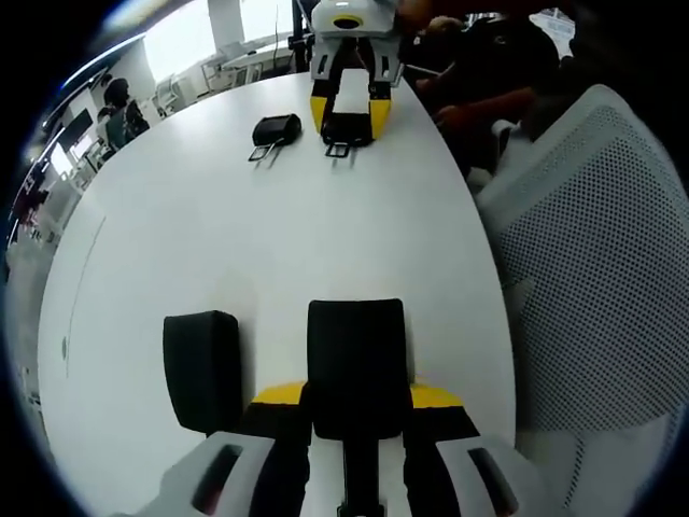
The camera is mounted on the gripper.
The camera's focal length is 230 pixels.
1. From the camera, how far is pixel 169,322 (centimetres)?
10.7
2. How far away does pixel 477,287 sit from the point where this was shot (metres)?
0.151
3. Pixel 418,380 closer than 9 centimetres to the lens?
nope
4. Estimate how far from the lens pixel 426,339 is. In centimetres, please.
13.6
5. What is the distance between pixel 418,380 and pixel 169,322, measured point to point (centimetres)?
16.1
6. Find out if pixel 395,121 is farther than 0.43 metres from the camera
nope
